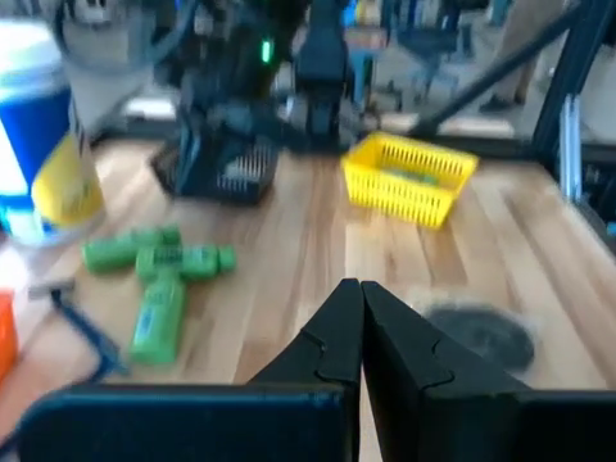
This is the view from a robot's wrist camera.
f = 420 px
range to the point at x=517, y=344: 35.5 centimetres
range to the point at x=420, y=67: 345.6 centimetres
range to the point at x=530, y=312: 40.1 centimetres
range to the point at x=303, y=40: 59.1 centimetres
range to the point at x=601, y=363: 35.1 centimetres
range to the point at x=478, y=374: 6.0 centimetres
